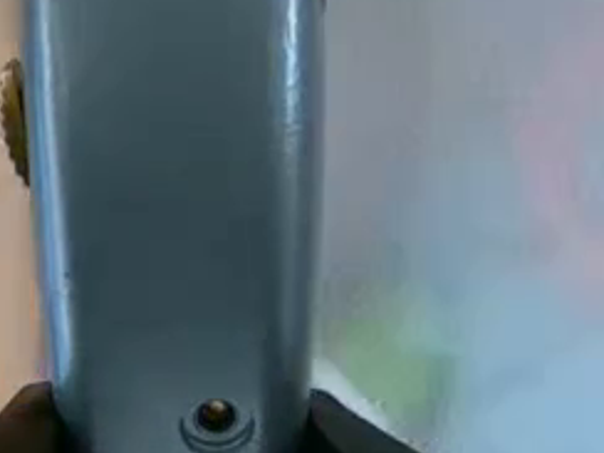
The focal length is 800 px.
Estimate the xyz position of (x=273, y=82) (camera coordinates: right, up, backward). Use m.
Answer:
(-0.003, 0.013, -0.077)

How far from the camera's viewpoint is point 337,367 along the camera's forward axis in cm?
25.8

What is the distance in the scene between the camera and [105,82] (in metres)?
0.07

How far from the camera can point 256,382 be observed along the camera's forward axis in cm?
8.5

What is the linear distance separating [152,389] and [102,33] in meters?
0.04

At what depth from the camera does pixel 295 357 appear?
0.283 feet

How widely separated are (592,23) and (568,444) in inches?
4.98

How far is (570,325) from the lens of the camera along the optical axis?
0.25 metres

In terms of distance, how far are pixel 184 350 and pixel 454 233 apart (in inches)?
6.50

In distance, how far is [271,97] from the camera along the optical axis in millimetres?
78

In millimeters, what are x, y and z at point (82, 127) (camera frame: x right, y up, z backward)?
(-21, 10, -75)

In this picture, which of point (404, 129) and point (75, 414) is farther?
point (404, 129)

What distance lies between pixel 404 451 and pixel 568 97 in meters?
0.15

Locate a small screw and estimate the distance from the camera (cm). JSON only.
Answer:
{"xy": [214, 422], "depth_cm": 8.5}

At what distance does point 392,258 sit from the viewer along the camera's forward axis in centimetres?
24.3

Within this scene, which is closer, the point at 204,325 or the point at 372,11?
the point at 204,325

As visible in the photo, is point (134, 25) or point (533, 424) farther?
point (533, 424)

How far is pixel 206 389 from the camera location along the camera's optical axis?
0.08m
